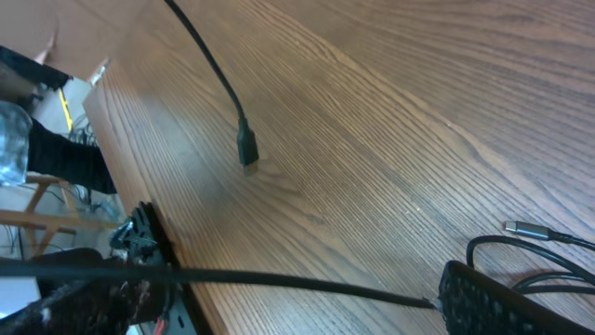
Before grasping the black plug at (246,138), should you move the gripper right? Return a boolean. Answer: False
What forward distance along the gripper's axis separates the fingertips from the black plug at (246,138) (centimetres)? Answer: 32.9 cm.
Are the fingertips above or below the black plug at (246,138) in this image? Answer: Below.
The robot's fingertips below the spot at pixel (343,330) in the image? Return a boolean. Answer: False.
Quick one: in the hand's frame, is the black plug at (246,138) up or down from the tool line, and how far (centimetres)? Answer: 6.9 cm down.
